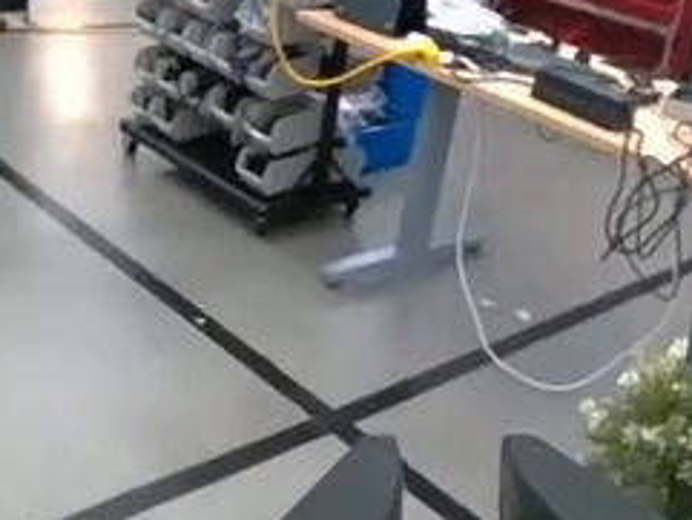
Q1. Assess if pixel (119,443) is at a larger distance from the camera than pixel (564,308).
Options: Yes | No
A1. No

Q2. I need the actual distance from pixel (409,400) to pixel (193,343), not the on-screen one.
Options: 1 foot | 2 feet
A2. 2 feet

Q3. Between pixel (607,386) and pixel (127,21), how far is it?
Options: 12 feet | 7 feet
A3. 12 feet

